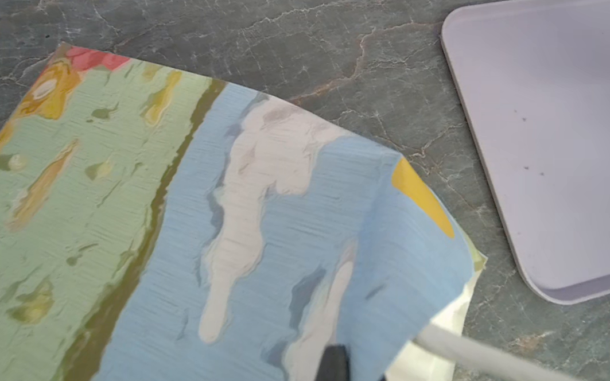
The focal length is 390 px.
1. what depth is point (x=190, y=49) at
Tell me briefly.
The camera is 0.360 metres from point (x=190, y=49).
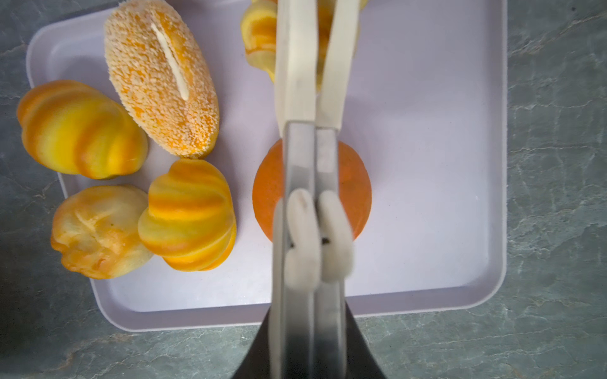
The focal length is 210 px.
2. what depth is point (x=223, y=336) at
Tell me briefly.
The camera is 0.226 metres from point (x=223, y=336).
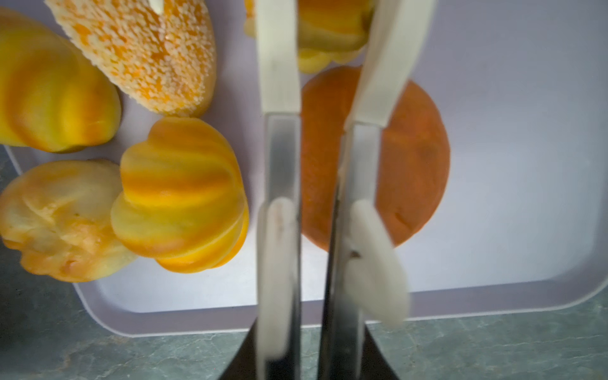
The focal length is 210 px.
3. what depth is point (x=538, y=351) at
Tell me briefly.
The camera is 0.167 metres from point (x=538, y=351).
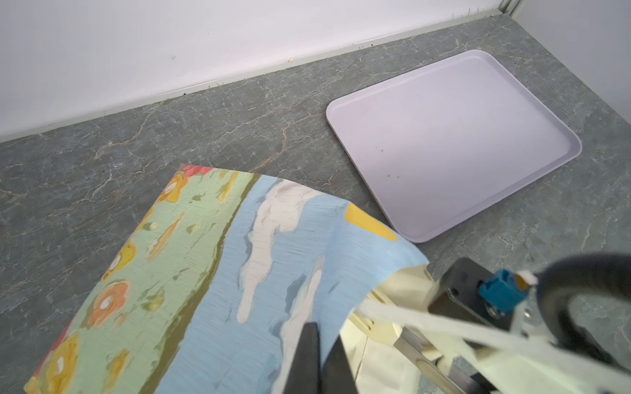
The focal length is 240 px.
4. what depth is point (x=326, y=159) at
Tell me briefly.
The camera is 0.402 metres from point (x=326, y=159).
